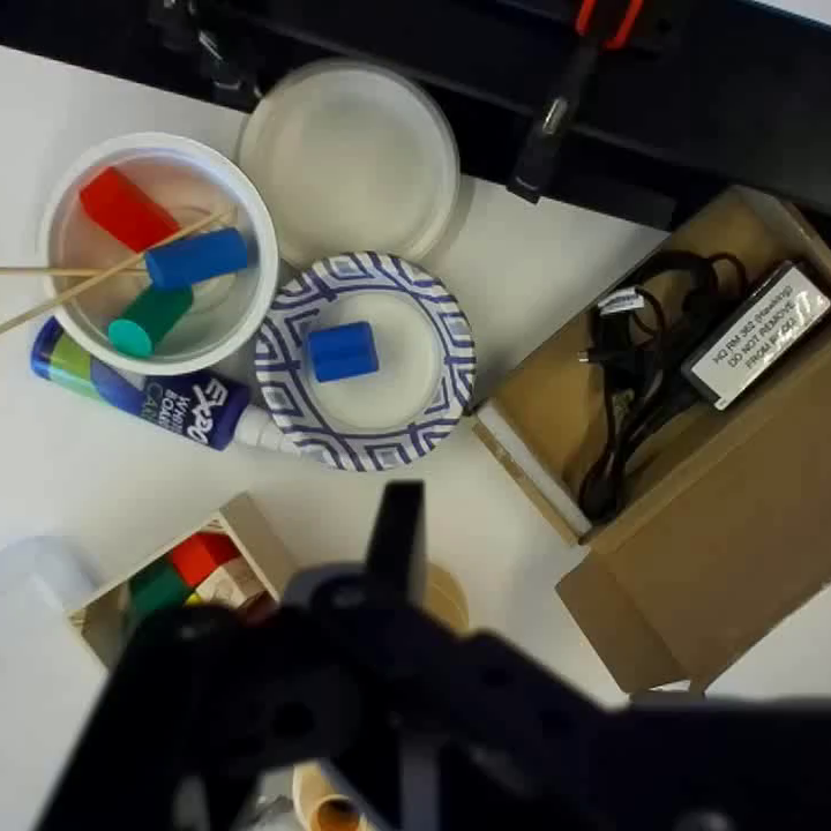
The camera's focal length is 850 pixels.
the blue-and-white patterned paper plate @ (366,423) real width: 15 cm.
